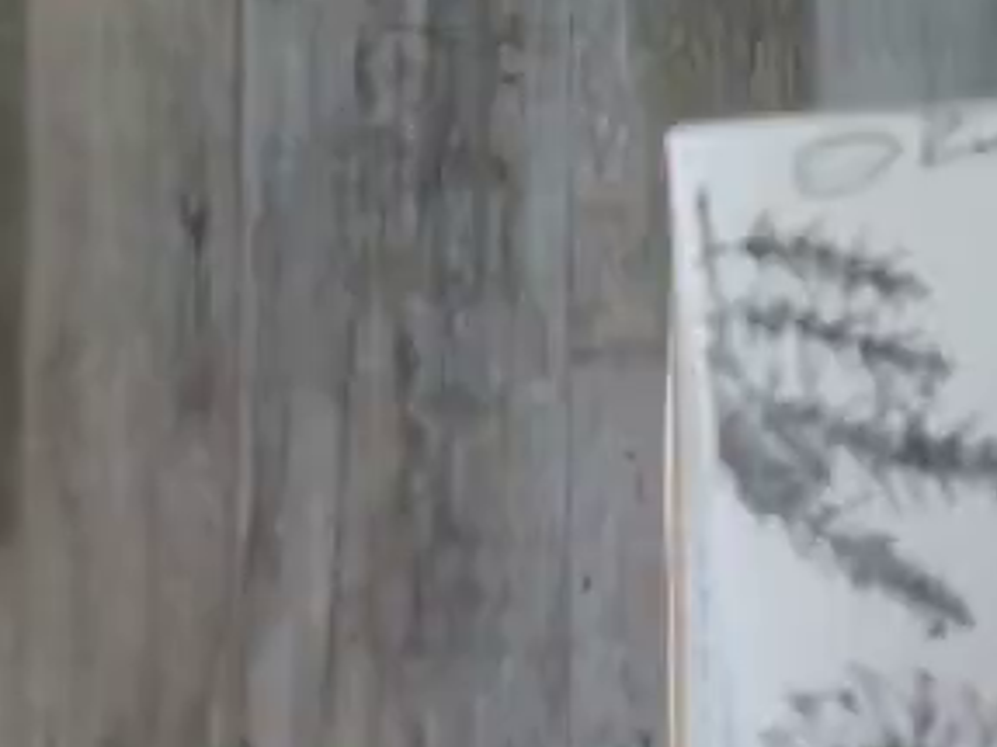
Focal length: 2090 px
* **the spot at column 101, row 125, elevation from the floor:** 0 millimeters
